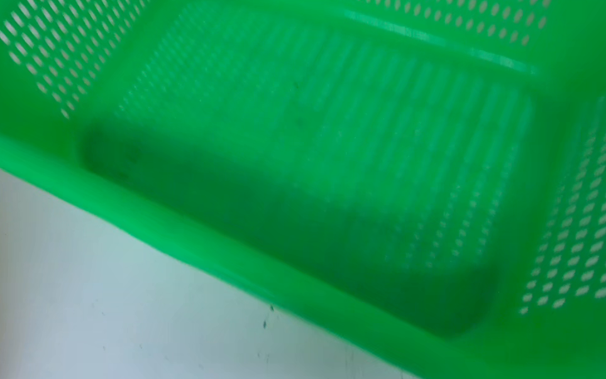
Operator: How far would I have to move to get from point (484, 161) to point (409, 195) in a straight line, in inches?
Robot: ~2.0 in
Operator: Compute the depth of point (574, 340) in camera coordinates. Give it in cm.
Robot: ~18.7 cm
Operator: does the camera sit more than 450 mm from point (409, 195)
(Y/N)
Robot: N
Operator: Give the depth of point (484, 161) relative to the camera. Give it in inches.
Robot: ~11.8 in
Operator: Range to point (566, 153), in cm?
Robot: ~28.6 cm
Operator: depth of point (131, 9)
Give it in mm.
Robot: ~345 mm
